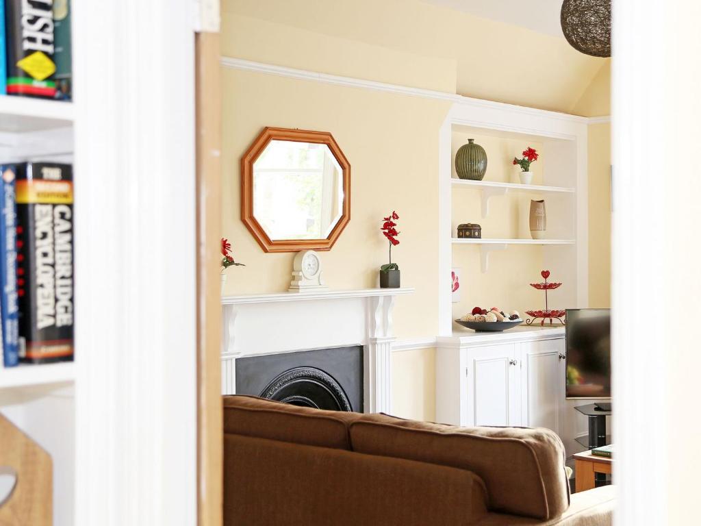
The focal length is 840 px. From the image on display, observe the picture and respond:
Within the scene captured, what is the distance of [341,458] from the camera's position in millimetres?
2439

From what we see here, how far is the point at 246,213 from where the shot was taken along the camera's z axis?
462 cm

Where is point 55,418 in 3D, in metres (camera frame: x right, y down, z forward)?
(-0.40, 0.21, 1.16)

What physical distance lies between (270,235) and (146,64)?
365cm

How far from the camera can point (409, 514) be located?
7.50 feet

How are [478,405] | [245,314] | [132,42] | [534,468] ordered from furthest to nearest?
[478,405], [245,314], [534,468], [132,42]

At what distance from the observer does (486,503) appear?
2240mm

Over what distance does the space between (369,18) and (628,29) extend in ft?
13.4

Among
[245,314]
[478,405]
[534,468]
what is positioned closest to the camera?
[534,468]

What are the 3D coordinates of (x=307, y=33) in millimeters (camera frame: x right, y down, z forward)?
(-255, -1345, 4949)

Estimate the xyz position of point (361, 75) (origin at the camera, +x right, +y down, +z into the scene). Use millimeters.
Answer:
(70, -1166, 5262)

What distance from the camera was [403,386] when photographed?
5.48m

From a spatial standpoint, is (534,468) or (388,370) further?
(388,370)

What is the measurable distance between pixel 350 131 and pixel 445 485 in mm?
3277

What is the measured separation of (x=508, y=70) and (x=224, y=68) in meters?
2.53

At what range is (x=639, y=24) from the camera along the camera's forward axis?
4.04 ft

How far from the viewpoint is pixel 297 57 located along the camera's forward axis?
491 cm

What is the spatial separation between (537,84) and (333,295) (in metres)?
2.75

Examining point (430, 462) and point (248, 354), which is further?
point (248, 354)

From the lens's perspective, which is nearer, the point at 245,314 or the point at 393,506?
the point at 393,506

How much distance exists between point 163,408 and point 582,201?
6.34 meters

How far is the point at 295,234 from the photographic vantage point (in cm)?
489

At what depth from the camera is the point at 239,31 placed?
4629 mm
